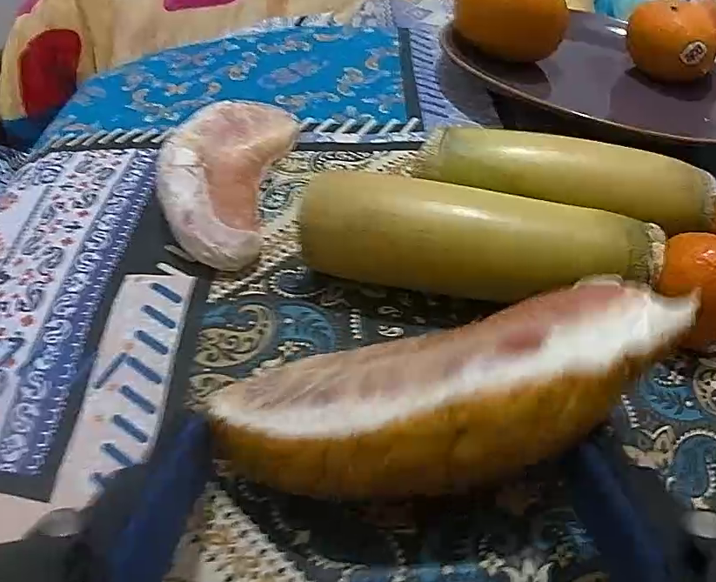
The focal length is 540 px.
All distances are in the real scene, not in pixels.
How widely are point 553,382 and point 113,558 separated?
82mm

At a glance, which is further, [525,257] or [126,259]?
[126,259]

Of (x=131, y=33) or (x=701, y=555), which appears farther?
(x=131, y=33)

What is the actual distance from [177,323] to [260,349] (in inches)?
1.18

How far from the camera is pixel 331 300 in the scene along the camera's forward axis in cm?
17.2

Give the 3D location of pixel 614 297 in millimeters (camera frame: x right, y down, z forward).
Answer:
(54, 2, 103)

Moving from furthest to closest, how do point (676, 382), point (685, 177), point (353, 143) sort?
point (353, 143) > point (685, 177) > point (676, 382)

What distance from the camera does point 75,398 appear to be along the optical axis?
0.477ft

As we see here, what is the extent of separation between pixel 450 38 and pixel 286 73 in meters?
0.096

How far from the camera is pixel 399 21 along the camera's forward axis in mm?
448

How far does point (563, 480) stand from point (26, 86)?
0.677 m

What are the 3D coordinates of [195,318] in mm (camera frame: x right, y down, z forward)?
(-52, 9, 167)

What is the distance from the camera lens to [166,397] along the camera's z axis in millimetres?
147

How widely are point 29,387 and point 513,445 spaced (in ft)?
0.473

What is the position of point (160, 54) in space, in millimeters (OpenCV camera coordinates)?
(-133, -156, 314)

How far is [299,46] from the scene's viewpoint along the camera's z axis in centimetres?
30.3

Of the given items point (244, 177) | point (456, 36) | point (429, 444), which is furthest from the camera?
point (456, 36)

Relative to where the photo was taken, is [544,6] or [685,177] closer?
[685,177]

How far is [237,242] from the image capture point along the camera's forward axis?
17.5 centimetres

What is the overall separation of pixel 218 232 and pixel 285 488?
9.7 cm

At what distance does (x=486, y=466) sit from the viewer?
9.7 centimetres

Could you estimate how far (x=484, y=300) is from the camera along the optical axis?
0.161 metres

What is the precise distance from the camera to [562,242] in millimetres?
148
